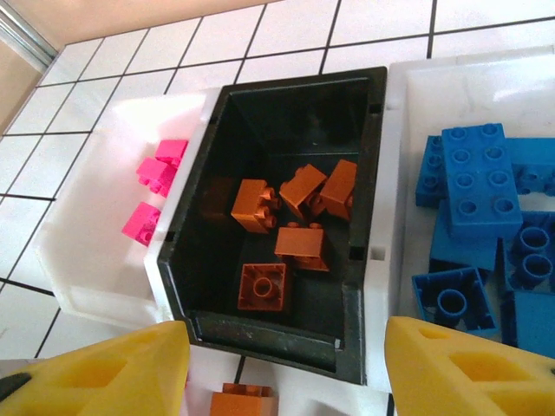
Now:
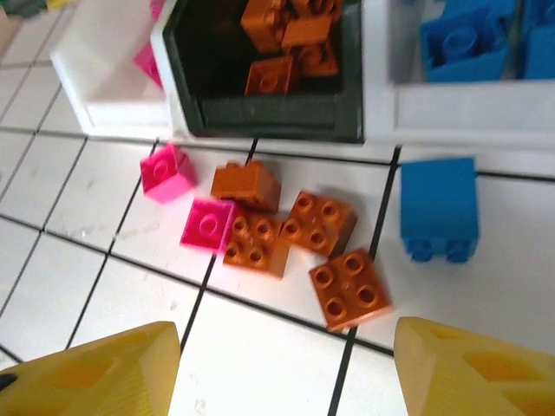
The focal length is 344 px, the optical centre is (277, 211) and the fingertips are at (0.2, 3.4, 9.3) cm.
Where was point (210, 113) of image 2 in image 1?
[204, 328]
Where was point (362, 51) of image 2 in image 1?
[364, 322]
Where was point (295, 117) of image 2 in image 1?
[294, 350]
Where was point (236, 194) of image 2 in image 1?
out of view
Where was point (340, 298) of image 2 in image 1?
out of view
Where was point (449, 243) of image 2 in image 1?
out of view
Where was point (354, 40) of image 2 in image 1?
[356, 314]
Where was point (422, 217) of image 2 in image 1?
out of view
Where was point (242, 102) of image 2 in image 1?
[239, 326]
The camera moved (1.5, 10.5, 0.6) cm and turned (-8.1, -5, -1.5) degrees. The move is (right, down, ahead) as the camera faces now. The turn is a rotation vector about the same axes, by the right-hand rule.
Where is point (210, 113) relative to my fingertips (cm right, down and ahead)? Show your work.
Match in image 1: (204, 328)
Lens distortion: small
Without the rotation = (204, 328) rotated by (8.1, 5, 1.5) degrees = (235, 273)
Disparity in y = 273 − 113 = 160 px
Pixels from centre = 273 − 211 = 62 px
Depth = (focal length × move down − pixels from centre × move ahead) ÷ disparity = (344 × 10.5 − 62 × 0.6) ÷ 160 = (3612 − 37.2) ÷ 160 = 3574.8 ÷ 160 = 22.3 cm
Right of the camera = (x − centre x) × depth ÷ focal length = (210 − 277) × 22.3 ÷ 344 = -4.3 cm
Down from the camera = (y − centre y) × depth ÷ focal length = (113 − 211) × 22.3 ÷ 344 = -6.4 cm
From the fingertips = (right, down, depth) − fingertips = (-4.3, -6.4, 22.3) − (0.2, 3.4, 9.3) = (-4.5, -9.8, 13.0) cm
Between the fingers? no
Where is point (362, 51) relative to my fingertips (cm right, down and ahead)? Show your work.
Match in image 1: (364, 322)
Lens distortion: small
Without the rotation = (364, 322) rotated by (8.1, 5, 1.5) degrees = (391, 275)
Disparity in y = 275 − 51 = 224 px
Pixels from centre = 275 − 211 = 64 px
Depth = (focal length × move down − pixels from centre × move ahead) ÷ disparity = (344 × 10.5 − 64 × 0.6) ÷ 224 = (3612 − 38.4) ÷ 224 = 3573.6 ÷ 224 = 16.0 cm
Right of the camera = (x − centre x) × depth ÷ focal length = (362 − 277) × 16.0 ÷ 344 = 4.0 cm
Down from the camera = (y − centre y) × depth ÷ focal length = (51 − 211) × 16.0 ÷ 344 = -7.4 cm
From the fingertips = (right, down, depth) − fingertips = (4.0, -7.4, 16.0) − (0.2, 3.4, 9.3) = (3.8, -10.8, 6.7) cm
Between the fingers? no
